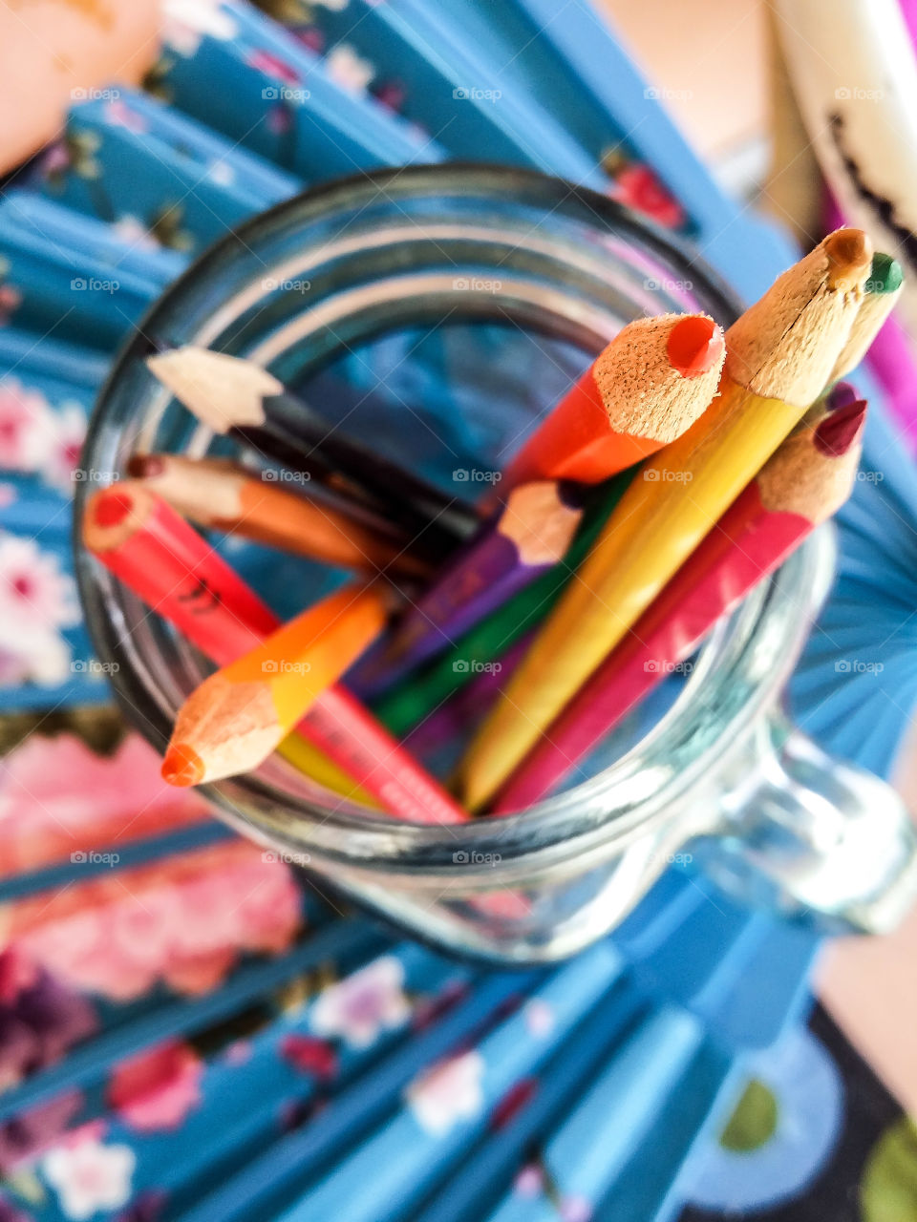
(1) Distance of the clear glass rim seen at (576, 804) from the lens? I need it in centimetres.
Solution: 11.1 cm
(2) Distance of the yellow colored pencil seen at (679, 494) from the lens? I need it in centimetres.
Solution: 10.0 cm
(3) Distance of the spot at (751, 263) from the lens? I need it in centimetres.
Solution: 16.2 cm
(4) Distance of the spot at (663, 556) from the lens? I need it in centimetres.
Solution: 10.4 cm
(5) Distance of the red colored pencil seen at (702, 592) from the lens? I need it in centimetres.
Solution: 10.9 cm
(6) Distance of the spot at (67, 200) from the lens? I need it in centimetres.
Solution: 14.9 cm
